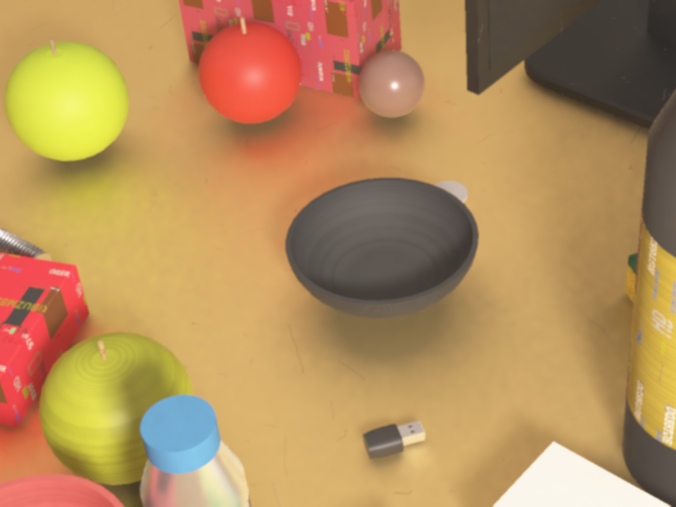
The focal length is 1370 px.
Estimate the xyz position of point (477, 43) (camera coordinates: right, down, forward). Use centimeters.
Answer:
(7.1, -10.8, 70.1)

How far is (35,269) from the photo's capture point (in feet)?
2.448

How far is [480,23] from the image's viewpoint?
0.695m

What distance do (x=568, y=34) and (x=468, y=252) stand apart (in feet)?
0.809

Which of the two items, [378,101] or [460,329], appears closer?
[460,329]

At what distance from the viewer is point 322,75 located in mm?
910

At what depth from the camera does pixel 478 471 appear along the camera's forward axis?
2.181 feet

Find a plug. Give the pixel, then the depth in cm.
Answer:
(391,439), 67.1 cm

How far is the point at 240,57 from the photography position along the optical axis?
85.5 cm

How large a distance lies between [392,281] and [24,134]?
0.255 metres

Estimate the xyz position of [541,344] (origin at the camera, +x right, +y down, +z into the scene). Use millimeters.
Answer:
(108, 48, 725)

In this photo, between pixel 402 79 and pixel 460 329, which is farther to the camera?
pixel 402 79

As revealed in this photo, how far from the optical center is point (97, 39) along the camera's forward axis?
99.0 cm

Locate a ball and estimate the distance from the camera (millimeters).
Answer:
[391,83], 860 millimeters

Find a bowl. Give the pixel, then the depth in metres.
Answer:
[382,246], 0.789 metres

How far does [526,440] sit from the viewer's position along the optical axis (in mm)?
677

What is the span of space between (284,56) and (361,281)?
17.6 cm

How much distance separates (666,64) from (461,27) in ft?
0.496

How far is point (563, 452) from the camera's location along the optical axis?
0.622m
